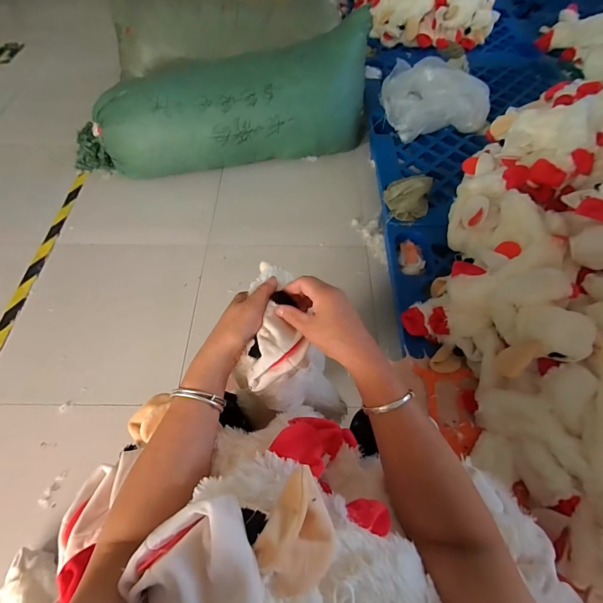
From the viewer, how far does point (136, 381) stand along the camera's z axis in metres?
1.04

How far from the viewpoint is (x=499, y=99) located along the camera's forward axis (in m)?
1.65

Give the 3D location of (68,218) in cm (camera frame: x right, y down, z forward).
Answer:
(-90.3, -32.1, 132.5)

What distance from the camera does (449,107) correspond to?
1.36 metres

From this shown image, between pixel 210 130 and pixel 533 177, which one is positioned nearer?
pixel 533 177

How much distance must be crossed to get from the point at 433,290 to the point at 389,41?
1623 millimetres

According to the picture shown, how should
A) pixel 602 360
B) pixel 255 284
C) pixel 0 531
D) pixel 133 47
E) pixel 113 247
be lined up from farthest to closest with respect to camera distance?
pixel 133 47 > pixel 113 247 > pixel 0 531 > pixel 602 360 > pixel 255 284

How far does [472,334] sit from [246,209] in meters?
0.94

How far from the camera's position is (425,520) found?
343mm

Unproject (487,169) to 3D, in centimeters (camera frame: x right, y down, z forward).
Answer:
(64.3, -45.7, 118.2)

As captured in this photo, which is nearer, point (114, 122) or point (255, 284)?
point (255, 284)

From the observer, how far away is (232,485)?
340 mm

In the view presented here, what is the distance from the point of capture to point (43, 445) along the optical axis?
0.92 metres

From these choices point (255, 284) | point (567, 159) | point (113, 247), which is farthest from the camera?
point (113, 247)

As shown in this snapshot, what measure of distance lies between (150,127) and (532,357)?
141.5 centimetres

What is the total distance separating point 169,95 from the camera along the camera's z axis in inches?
49.74

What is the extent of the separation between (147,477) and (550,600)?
1.434ft

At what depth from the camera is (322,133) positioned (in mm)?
1416

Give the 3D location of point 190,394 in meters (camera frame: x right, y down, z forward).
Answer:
(-0.131, 0.110, 0.404)

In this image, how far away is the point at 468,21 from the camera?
1.83 meters

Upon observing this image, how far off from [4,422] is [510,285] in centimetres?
136.1

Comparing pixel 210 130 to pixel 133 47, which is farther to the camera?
pixel 133 47

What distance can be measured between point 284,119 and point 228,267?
0.63 meters
